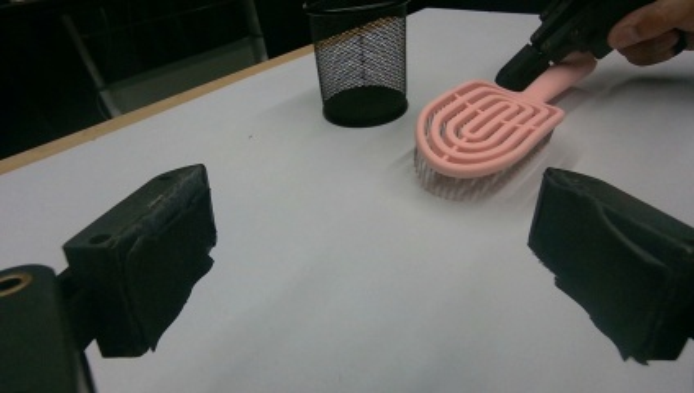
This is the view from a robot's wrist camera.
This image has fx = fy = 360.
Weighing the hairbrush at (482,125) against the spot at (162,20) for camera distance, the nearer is the hairbrush at (482,125).
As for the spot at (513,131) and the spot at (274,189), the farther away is the spot at (274,189).
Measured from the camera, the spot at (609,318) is 70 millimetres away.
